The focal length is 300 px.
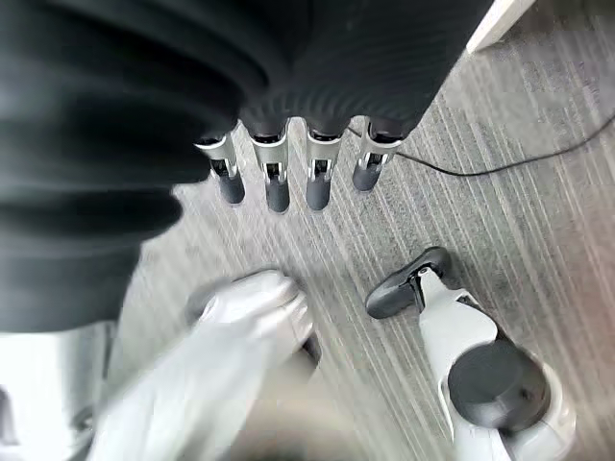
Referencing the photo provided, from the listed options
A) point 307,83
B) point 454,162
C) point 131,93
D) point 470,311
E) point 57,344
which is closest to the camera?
point 131,93

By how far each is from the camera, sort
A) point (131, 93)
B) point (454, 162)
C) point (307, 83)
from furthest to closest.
point (454, 162) > point (307, 83) > point (131, 93)

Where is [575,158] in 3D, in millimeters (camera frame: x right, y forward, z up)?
(519, 557, 162)

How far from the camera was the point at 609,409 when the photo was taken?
604 mm

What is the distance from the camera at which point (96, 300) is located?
7.6 cm

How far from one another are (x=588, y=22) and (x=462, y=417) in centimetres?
70.8

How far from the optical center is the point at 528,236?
584 mm

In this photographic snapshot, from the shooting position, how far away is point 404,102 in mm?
84

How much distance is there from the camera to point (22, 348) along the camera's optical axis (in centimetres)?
9.3

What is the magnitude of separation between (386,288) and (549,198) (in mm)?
344

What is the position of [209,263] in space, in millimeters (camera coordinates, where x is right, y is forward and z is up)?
(-185, 676, -38)

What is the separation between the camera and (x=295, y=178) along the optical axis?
2.050 ft

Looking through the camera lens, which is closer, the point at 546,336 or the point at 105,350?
the point at 105,350

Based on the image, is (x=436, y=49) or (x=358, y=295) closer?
(x=436, y=49)

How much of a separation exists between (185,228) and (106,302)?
62.0 cm

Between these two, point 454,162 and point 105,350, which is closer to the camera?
point 105,350

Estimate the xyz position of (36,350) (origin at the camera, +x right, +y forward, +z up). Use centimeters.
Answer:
(-8.0, 9.5, -3.2)

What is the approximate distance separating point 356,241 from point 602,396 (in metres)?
0.585

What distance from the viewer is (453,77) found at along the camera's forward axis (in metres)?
0.561

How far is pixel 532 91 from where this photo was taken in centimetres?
54.9

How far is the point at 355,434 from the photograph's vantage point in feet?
2.244

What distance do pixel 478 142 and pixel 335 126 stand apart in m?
0.581

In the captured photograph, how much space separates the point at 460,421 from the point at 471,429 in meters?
0.012
